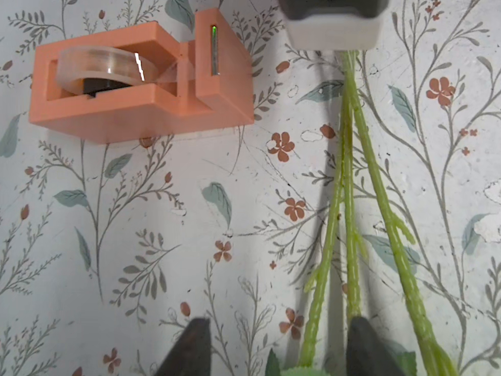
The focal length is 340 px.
**Tell me which way, left or right, the TCP should go for the orange dispenser.**
left

**left or right of the jaws: the tape roll**
left

**By how much should the gripper move forward to bring its tips level with the tape roll? (in millimetres)**
111

**How far into the scene is the orange dispenser, counting from the camera? (in millimetres)**
173

**Vertically, in the tool's frame, how far is it from the tool tip's line to the orange dispenser? (in millimetres) Count up as positive.**
30

**In the camera on the hand, the tape roll is how much up or down from the gripper center line? (in millimetres) Count up as positive.**
42

